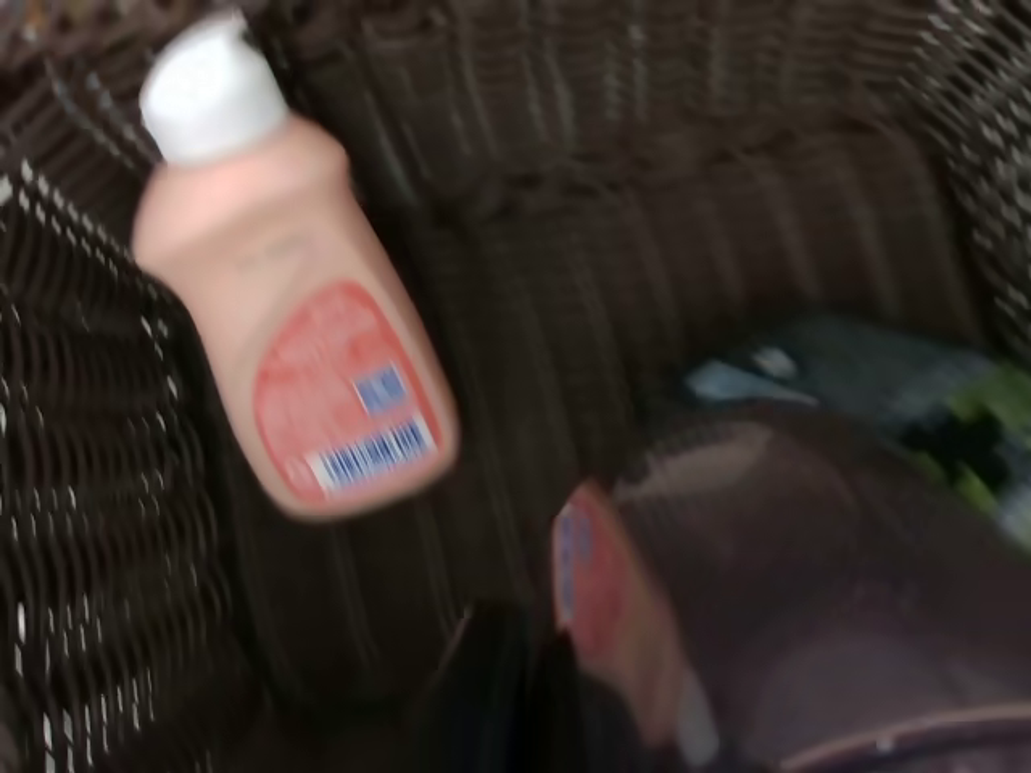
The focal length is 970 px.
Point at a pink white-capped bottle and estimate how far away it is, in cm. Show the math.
Pixel: (298, 338)
Opposite edges: (158, 57), (401, 496)
Span in pixels = √((401 - 158)² + (496 - 57)²) = 502 px
Real span ≈ 11.4 cm
Distance = focal length × real span / span in pixels = 970 × 11.4 / 502 = 22.0 cm
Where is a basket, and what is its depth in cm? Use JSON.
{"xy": [97, 533], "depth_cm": 22.3}
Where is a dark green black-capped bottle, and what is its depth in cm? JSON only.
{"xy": [902, 395], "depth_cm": 22.6}
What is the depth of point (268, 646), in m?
0.27
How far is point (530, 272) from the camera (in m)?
0.28
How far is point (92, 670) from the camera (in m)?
0.21
